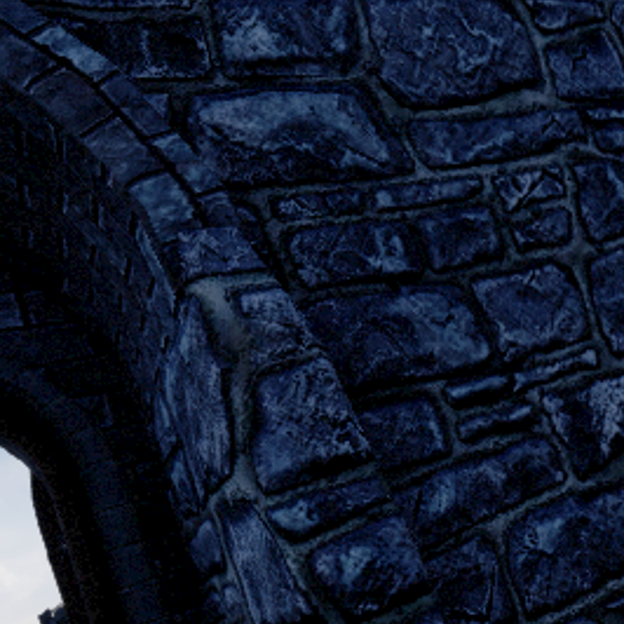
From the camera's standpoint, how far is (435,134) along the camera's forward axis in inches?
136

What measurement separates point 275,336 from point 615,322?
169 centimetres

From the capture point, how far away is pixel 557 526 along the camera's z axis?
9.25ft

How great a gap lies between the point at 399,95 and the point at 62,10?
4.16 ft

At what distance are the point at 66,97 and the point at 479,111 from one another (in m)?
1.70

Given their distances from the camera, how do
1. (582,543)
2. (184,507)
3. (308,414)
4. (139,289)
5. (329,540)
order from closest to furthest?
(329,540)
(308,414)
(582,543)
(139,289)
(184,507)

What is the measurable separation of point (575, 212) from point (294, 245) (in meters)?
1.41

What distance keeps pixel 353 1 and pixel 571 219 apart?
1320 millimetres

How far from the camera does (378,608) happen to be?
2.26m

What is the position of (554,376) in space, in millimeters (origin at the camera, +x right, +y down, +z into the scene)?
(1044, 273, 3116)

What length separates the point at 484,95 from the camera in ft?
11.9

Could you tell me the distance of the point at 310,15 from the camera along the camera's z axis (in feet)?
11.5

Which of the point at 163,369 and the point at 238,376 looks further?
the point at 163,369

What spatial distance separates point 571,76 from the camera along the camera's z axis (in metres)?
3.87

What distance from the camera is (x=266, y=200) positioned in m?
3.06

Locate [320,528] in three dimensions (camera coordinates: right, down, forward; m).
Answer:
(0.03, 0.68, 2.33)

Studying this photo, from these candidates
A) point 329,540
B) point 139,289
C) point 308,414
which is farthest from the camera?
point 139,289

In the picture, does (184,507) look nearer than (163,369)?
No

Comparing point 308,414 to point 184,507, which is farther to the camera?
point 184,507

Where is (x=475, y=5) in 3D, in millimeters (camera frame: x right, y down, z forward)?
(811, -1414, 3836)

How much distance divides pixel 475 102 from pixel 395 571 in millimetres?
2234

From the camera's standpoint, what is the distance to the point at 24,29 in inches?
116

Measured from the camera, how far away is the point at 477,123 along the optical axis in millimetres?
3550
